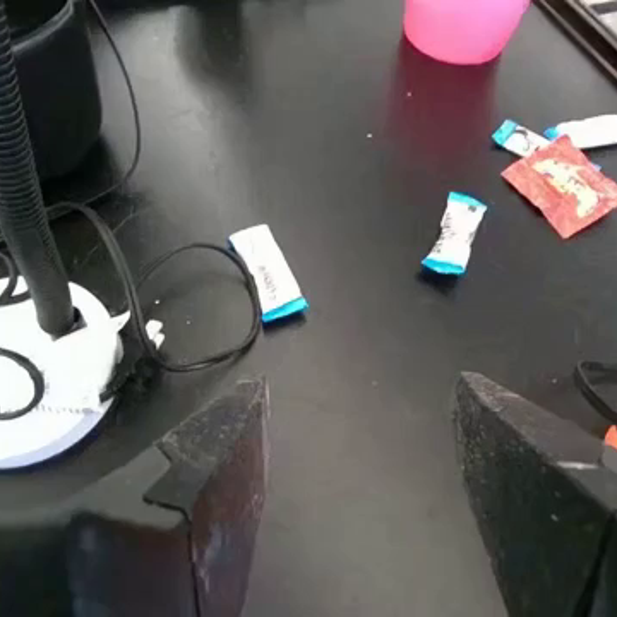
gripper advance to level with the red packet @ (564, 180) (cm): 39.7
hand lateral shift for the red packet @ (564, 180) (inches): right: 8.1
